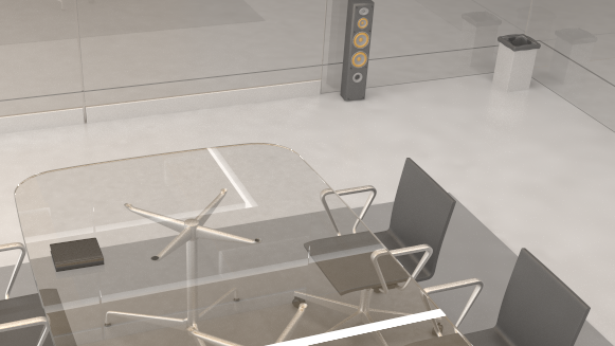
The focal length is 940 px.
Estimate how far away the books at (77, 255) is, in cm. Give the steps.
Opposite edges: (52, 258), (101, 250)
Actual span ≈ 19.2 cm
Span in the image = √((101 − 52)² + (258 − 250)²) = 50 px
Distance from the camera = focal length × actual span ÷ span in the image = 940 × 19.2 ÷ 50 = 361.0 cm
